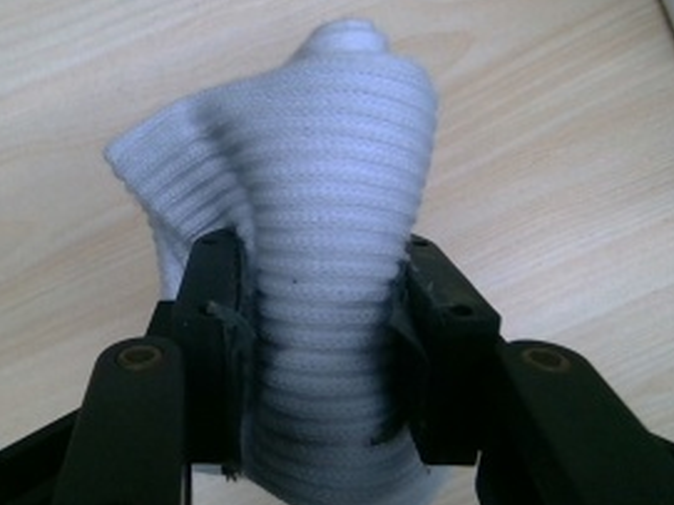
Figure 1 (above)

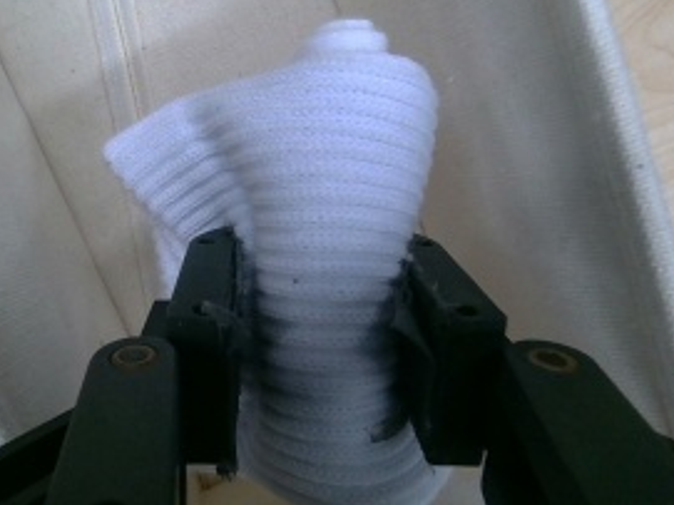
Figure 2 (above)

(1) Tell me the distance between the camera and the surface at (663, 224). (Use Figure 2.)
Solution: It's roughly 8.7 centimeters from the lens.
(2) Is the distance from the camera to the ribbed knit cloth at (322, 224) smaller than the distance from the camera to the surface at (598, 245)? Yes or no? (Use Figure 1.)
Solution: yes
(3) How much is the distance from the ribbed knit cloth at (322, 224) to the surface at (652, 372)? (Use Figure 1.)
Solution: roughly 22.2 centimeters
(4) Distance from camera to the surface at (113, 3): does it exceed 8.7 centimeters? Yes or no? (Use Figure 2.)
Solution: yes
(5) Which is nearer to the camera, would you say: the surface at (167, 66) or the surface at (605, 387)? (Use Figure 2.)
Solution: The closer one is the surface at (605, 387).
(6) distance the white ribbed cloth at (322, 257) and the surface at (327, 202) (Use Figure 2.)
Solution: Close to 0.9 centimeters.
